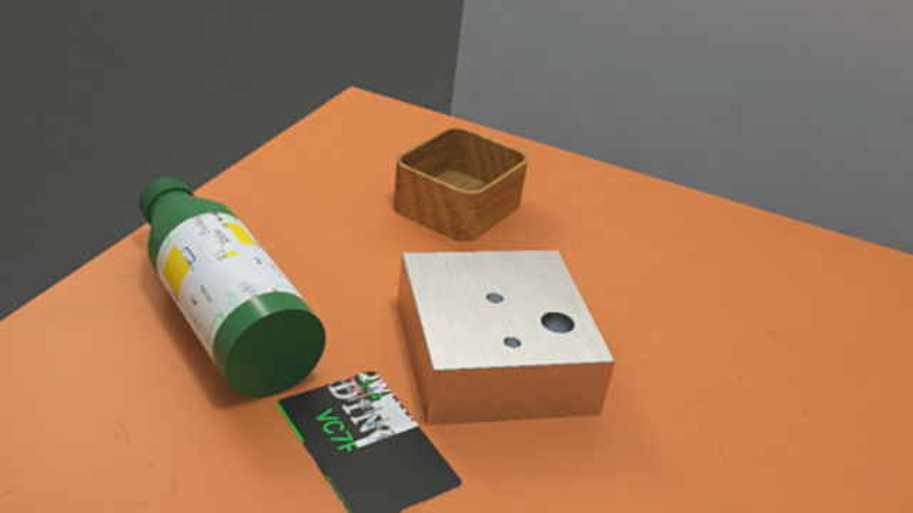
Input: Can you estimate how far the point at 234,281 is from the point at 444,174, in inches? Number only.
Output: 9.5
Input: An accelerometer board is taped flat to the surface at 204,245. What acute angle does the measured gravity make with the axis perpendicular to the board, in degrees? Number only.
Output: 21
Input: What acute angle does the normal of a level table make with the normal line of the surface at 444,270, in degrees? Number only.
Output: 0
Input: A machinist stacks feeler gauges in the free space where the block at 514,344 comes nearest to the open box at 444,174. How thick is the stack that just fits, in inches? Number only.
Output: 2.5
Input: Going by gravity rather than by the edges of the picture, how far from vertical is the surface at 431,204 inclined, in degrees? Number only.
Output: 0
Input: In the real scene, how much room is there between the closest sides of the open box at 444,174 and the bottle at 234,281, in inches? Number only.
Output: 4.6
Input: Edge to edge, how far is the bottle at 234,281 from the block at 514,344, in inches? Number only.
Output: 1.8
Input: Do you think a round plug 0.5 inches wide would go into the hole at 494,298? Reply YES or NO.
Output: NO.
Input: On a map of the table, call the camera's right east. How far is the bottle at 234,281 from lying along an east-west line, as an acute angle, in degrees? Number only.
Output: 57
